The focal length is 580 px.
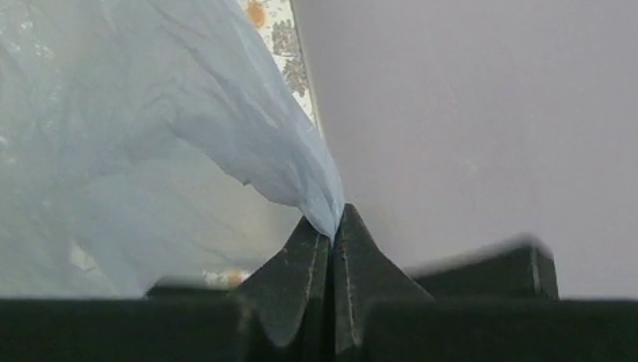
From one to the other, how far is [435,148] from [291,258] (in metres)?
0.633

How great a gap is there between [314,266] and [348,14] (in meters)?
0.665

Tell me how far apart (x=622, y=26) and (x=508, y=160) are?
0.191 m

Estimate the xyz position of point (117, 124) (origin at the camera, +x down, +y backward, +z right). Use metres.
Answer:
(-0.020, -0.200, -0.069)

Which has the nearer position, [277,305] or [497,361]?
[497,361]

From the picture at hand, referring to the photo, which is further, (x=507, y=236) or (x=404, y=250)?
(x=404, y=250)

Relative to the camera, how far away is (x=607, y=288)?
25.97 inches

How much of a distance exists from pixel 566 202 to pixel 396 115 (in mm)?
226

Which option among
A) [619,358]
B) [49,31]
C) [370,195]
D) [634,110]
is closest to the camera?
[619,358]

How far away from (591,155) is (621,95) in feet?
0.237

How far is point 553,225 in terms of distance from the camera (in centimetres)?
67.1

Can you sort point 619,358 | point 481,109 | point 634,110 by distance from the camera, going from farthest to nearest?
point 481,109
point 634,110
point 619,358

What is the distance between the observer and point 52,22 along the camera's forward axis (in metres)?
0.202

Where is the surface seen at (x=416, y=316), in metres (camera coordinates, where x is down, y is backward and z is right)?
(0.008, -0.035, 0.006)

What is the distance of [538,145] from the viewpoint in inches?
25.76

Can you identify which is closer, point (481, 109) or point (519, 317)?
point (519, 317)

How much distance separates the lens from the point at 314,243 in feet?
0.372

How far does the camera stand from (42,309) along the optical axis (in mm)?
36

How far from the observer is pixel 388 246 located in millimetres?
787

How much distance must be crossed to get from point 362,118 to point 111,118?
57.1cm

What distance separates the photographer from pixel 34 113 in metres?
0.210

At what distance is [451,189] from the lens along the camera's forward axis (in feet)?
2.362

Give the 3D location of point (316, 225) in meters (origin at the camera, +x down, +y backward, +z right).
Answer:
(0.009, -0.124, 0.000)
